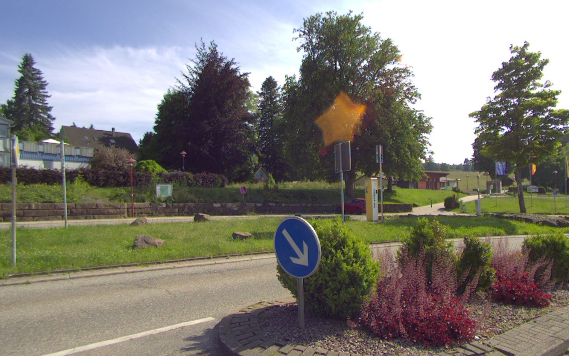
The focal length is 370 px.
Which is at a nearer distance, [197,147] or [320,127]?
[320,127]

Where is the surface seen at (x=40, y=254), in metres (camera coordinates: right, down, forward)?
(-5.29, 1.58, 7.88)

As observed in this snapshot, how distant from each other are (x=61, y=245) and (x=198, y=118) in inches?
2282

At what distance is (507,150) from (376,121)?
16283mm

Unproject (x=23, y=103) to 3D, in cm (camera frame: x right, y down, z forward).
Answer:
(-4707, -1293, 6661)

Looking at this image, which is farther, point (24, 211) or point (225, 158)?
point (225, 158)

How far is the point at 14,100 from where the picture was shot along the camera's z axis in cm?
6700

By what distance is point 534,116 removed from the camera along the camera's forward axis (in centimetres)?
2435

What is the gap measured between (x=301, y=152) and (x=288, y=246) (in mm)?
35756

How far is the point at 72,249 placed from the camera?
8675 millimetres

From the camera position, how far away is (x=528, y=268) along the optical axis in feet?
17.1

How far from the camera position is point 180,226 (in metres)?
12.5

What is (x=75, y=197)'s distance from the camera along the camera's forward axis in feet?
68.3

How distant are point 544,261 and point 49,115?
82267mm

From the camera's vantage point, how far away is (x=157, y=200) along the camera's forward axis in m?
25.2

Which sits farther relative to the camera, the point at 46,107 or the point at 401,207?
the point at 46,107

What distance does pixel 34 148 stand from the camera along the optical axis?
37.5 m

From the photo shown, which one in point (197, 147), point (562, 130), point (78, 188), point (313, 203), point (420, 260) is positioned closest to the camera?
point (420, 260)

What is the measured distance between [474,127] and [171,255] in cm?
2216

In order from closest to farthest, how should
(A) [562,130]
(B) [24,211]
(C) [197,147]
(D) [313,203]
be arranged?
(B) [24,211], (A) [562,130], (D) [313,203], (C) [197,147]

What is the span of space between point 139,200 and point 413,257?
22.4 metres

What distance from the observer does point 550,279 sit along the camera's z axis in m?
6.13

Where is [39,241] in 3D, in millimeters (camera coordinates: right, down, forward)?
(-6262, 1556, 9303)
